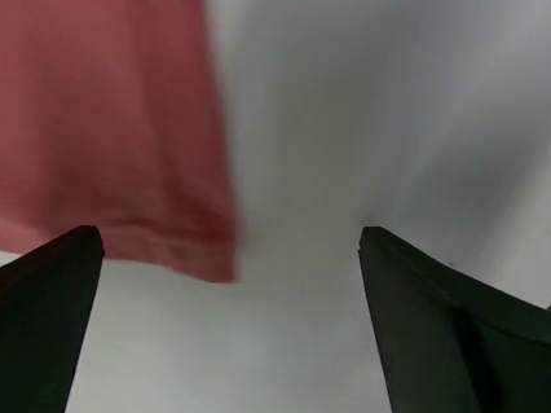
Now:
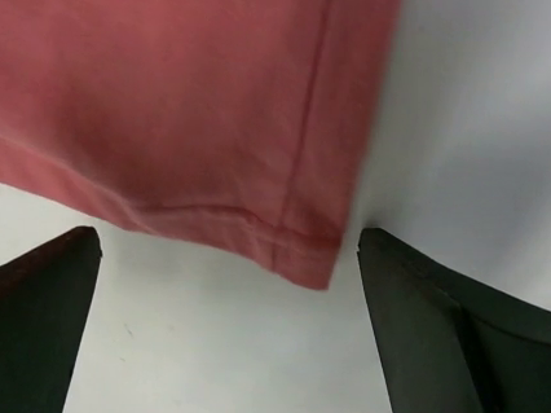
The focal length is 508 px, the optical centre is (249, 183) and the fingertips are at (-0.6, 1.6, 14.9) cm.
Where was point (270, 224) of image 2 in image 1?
[166, 227]
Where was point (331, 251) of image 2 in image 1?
[225, 243]
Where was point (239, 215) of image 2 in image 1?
[136, 225]
